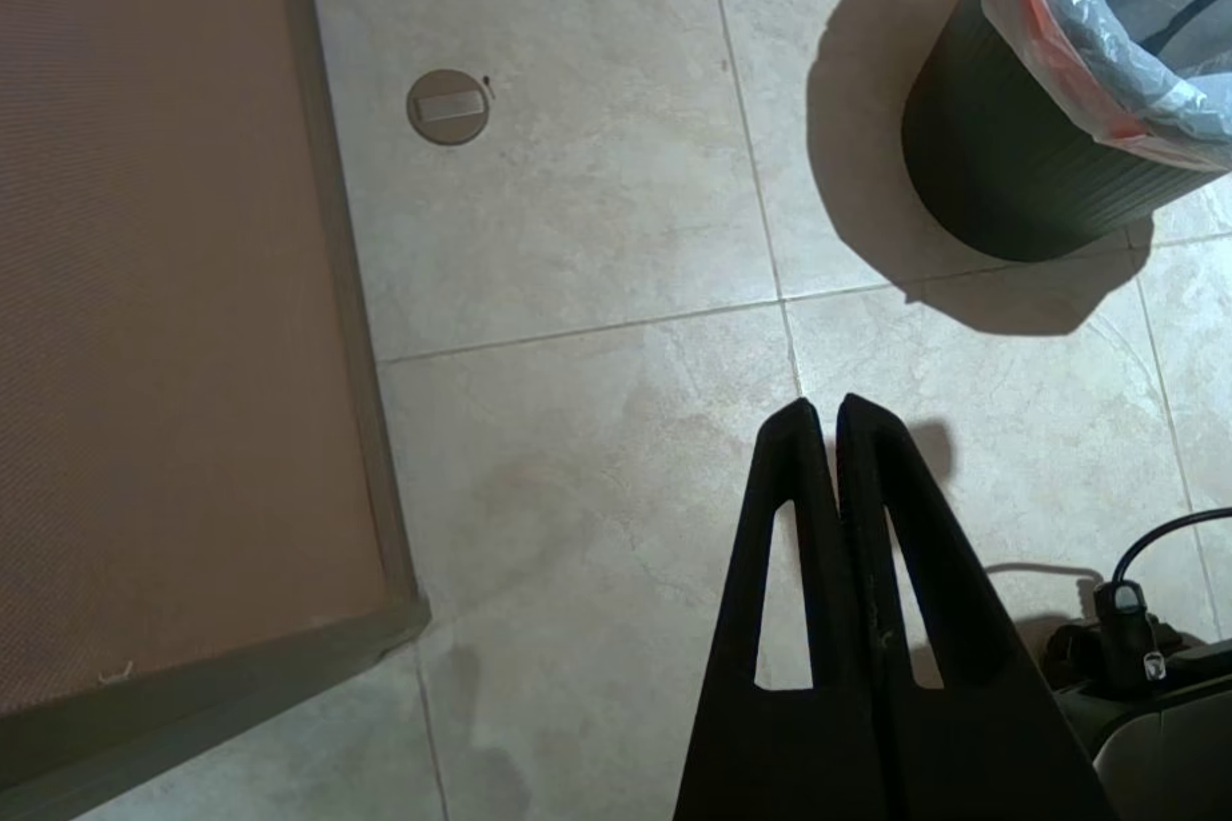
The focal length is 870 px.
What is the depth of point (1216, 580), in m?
0.717
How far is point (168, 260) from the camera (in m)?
0.326
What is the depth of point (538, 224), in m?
0.662
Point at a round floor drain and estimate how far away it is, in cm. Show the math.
Pixel: (445, 99)
Edge pixels: (407, 107), (489, 107)
Span in the image = 489 − 407 = 82 px
True span ≈ 6.0 cm
Distance = focal length × true span ÷ span in the image = 870 × 6.0 ÷ 82 = 63.7 cm
